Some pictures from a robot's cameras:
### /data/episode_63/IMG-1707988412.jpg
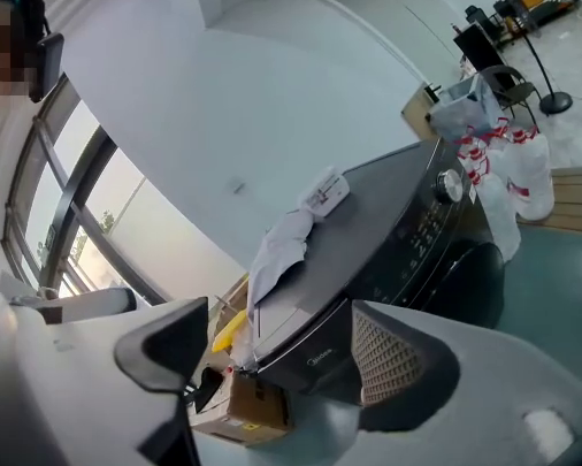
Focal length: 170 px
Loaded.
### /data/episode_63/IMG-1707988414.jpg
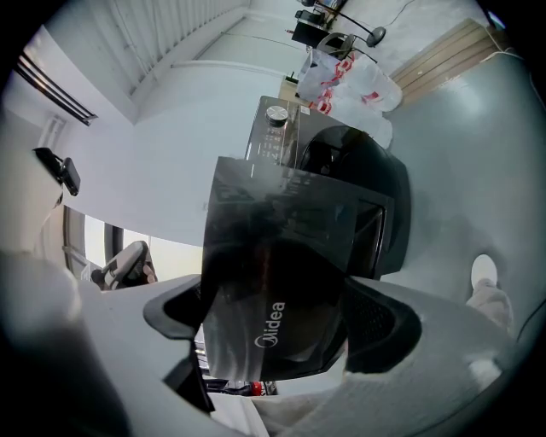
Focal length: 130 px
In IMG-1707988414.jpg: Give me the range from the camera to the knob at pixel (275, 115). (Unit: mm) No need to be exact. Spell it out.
three hundred twenty-five millimetres
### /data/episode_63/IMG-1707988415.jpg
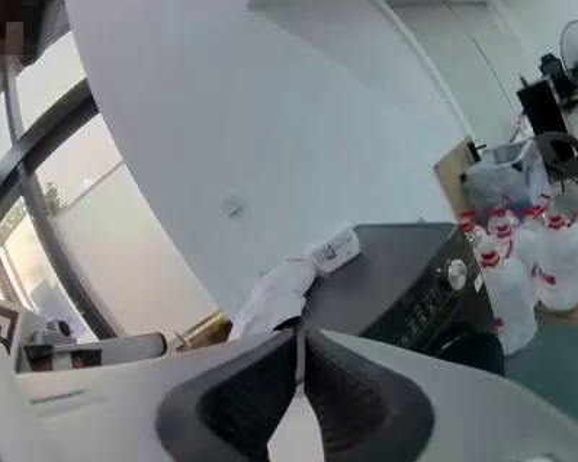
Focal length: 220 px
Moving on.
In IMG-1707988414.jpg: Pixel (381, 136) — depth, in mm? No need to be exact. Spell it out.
six hundred thirteen millimetres
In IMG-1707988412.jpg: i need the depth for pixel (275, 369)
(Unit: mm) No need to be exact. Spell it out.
two hundred forty-eight millimetres
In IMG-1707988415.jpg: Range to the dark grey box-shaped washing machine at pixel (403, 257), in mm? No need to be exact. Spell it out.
four hundred sixty millimetres
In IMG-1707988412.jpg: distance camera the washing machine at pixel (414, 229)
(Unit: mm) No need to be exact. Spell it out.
two hundred sixty millimetres
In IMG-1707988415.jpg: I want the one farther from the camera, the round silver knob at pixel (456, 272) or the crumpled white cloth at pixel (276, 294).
the crumpled white cloth
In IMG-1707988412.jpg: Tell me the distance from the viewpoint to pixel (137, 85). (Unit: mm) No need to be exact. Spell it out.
seven hundred fifty-one millimetres
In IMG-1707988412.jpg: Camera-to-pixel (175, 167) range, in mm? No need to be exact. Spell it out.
nine hundred thirty-two millimetres
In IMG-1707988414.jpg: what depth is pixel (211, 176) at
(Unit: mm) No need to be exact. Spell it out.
one thousand eighty-seven millimetres
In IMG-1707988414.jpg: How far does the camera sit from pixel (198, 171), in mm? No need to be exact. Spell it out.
one thousand fifty-eight millimetres
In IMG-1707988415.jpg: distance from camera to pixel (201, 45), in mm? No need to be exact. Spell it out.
one thousand sixty-three millimetres
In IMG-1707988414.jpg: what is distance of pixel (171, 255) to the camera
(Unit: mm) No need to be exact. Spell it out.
one thousand two hundred forty-six millimetres
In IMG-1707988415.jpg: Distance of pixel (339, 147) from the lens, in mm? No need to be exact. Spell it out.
one thousand two hundred thirty-seven millimetres
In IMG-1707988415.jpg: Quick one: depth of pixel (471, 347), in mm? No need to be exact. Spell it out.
three hundred sixty-six millimetres
